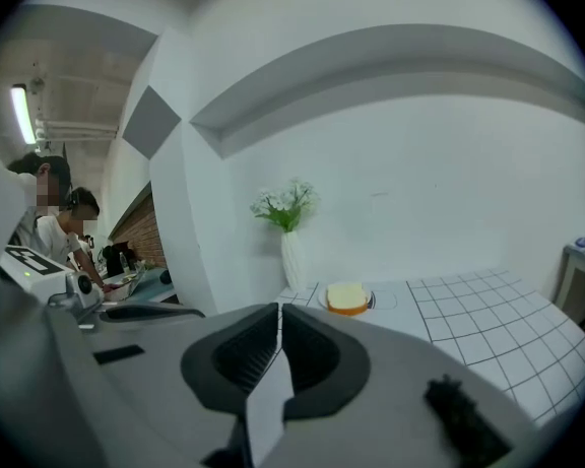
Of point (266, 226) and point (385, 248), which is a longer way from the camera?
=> Point (266, 226).
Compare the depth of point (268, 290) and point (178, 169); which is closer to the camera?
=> Point (178, 169).
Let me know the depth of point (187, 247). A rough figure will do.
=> Around 51cm.
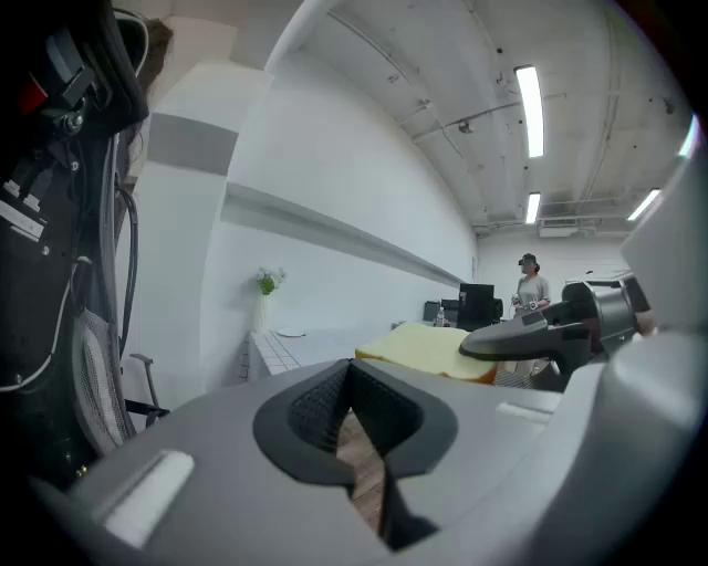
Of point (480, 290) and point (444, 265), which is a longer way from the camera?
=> Point (444, 265).
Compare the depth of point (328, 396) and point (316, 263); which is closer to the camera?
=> Point (328, 396).
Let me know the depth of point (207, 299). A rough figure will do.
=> Around 65cm.
